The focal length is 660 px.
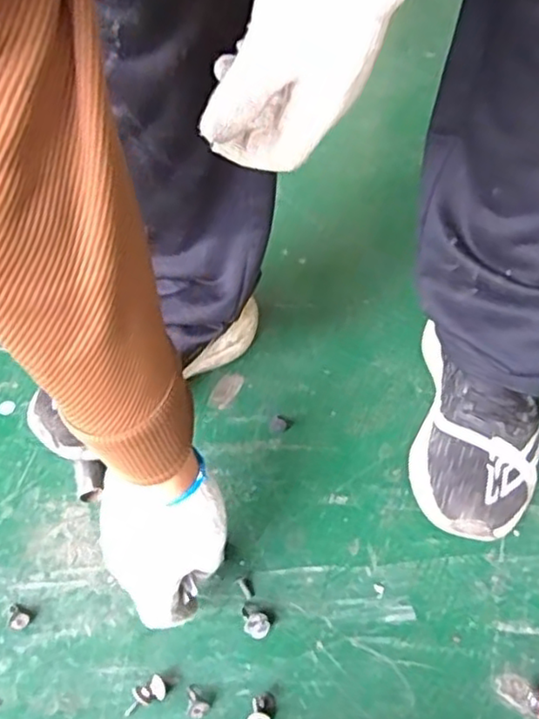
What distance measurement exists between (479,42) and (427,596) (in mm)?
426

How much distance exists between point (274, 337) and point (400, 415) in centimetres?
16.3

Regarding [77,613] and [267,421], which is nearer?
[77,613]

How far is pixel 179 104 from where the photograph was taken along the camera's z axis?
1.514ft

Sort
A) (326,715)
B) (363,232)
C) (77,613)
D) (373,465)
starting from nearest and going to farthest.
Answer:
(326,715)
(77,613)
(373,465)
(363,232)

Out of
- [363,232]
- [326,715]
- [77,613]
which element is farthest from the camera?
[363,232]

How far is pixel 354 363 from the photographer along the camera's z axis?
0.706 metres

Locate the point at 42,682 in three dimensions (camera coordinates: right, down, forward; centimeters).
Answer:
(-17.6, 25.0, 49.4)

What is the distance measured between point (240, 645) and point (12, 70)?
43.0 centimetres

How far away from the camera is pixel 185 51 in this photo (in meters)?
0.432

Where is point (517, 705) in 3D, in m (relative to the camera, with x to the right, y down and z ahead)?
(0.185, 0.258, 0.484)

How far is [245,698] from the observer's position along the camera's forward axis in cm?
48.2

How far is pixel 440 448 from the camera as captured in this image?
579mm

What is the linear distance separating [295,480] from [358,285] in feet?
0.911

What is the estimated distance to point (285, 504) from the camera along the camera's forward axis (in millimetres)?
597

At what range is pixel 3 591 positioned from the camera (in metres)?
0.545

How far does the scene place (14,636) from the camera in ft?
1.698

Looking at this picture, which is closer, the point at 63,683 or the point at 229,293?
the point at 63,683

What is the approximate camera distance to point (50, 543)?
22.60 inches

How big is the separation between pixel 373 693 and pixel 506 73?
45.8cm

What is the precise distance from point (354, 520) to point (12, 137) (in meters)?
0.437

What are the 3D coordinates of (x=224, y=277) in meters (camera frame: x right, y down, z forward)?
(-0.040, -0.071, 0.581)

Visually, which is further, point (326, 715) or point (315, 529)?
point (315, 529)
